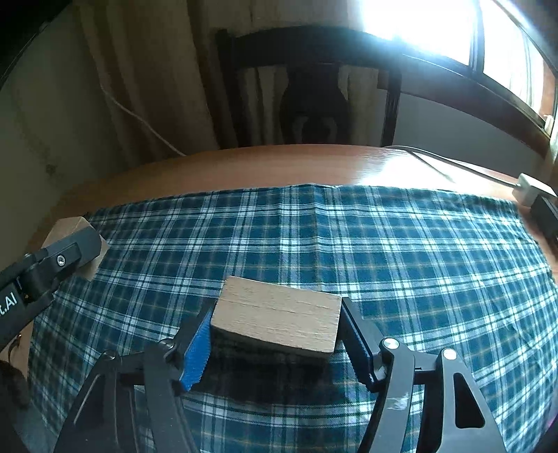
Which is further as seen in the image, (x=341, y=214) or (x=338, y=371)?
(x=341, y=214)

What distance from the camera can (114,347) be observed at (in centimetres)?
11.3

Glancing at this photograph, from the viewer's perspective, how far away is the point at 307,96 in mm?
346

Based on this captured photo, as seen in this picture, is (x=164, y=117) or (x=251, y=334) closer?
(x=251, y=334)

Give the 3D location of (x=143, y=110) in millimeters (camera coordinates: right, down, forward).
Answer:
(-305, -301, 337)

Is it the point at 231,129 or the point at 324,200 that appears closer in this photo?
the point at 324,200

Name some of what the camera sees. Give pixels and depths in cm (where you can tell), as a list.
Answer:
- plaid cloth (384, 244): 15.4 cm
- dark chair (307, 87): 33.2 cm
- pale wooden block (279, 314): 9.6 cm
- white adapter (534, 190)

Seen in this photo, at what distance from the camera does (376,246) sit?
0.153m

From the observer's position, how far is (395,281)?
13.3 centimetres

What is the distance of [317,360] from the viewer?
108 millimetres

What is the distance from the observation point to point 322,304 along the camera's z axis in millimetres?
98

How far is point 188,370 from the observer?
6.5 centimetres

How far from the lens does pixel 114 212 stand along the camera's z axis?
0.219 meters

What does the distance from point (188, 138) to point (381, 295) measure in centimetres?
46.2

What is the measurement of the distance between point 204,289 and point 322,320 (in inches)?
3.44

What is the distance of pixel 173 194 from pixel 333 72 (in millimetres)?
359

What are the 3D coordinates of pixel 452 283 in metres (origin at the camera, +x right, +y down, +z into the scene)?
(0.132, 0.029, 0.124)

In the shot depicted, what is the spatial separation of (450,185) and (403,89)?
0.834ft
